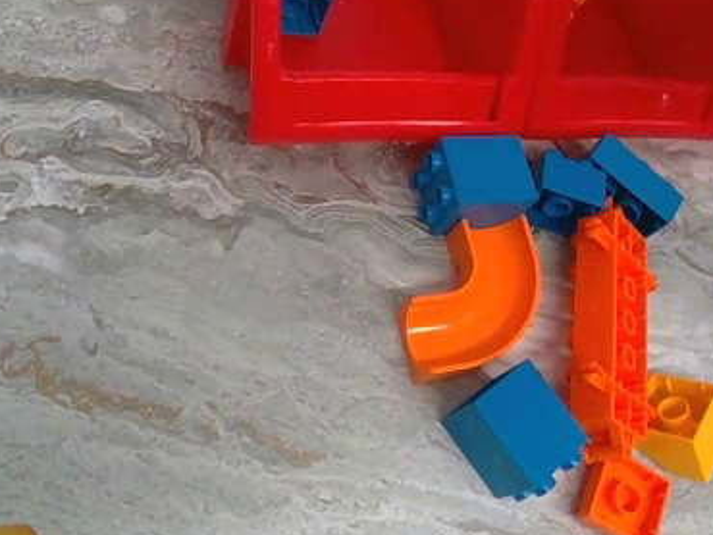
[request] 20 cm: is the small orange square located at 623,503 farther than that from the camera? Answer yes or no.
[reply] yes
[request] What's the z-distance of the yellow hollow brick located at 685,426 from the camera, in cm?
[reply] 30.2 cm
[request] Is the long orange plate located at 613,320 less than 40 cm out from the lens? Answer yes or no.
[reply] yes
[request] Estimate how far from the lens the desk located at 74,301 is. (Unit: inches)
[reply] 10.9 in
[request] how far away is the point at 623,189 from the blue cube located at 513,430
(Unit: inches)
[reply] 5.2 in
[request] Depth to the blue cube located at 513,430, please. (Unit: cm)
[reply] 27.3 cm
